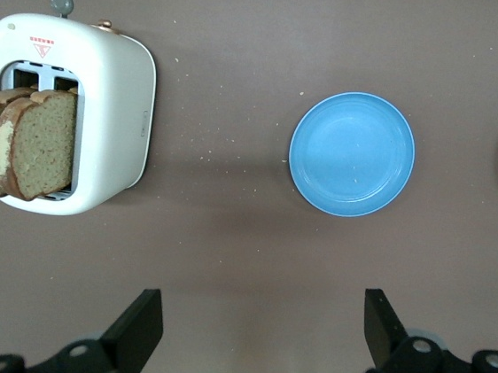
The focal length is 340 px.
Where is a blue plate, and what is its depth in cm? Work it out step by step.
Position in the image: (352, 153)
Edges: (307, 199), (397, 109)
Size in pixels = √((397 - 307)² + (199 - 109)²) = 127 px
Real size ≈ 19.9 cm
Distance = focal length · real size / size in pixels = 340 · 19.9 / 127 = 53.3 cm
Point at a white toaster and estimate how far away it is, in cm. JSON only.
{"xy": [116, 109], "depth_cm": 40.2}
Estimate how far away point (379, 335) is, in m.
0.123
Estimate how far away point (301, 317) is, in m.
0.620
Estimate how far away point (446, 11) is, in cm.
52.2
